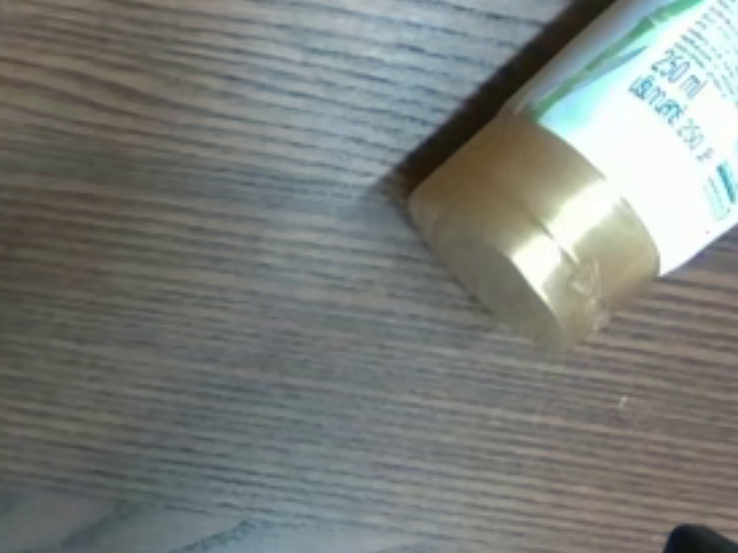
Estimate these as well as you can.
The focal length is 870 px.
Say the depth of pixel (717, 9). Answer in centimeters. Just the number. 18.8
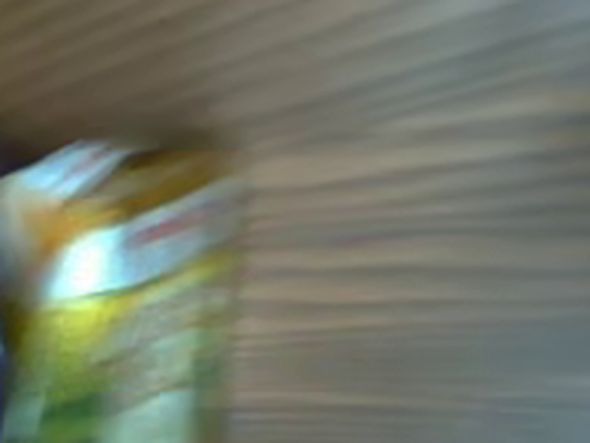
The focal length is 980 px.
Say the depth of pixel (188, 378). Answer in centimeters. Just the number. 27.0
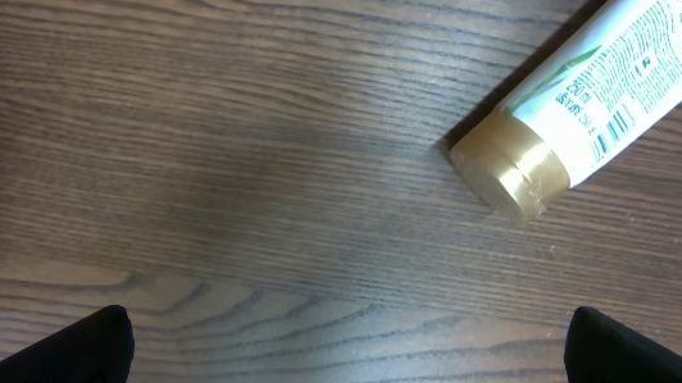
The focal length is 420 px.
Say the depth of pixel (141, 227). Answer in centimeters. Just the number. 22.9
